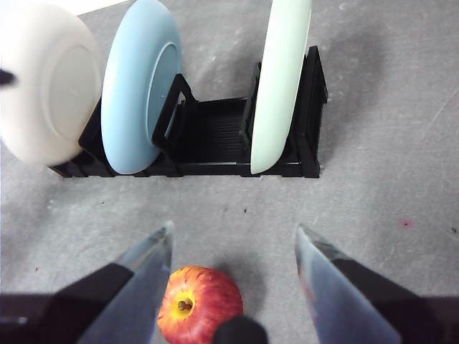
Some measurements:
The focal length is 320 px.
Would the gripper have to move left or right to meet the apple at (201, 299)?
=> left
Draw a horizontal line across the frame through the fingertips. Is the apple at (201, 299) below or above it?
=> below
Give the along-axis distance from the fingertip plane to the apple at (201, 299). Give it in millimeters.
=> 92 millimeters
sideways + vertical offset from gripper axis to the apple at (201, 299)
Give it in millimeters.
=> left by 27 millimeters, down by 119 millimeters
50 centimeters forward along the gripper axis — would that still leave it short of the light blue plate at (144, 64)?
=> no
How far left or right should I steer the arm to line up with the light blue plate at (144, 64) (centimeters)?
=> left by 8.3 centimeters
